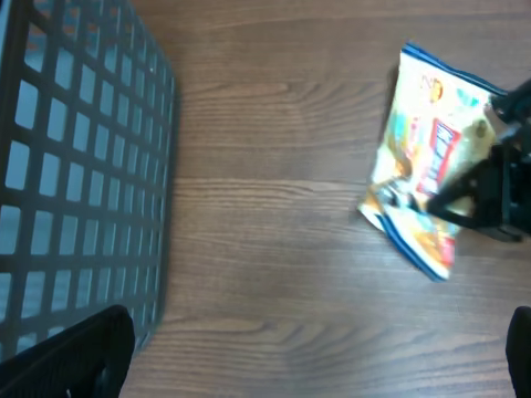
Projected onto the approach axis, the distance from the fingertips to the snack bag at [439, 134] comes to 31 cm.
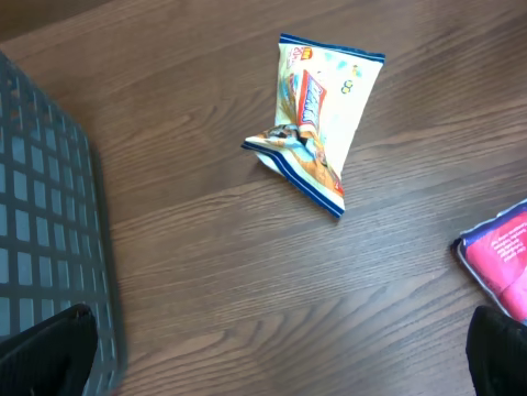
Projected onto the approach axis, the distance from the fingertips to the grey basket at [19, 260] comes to 15 cm.
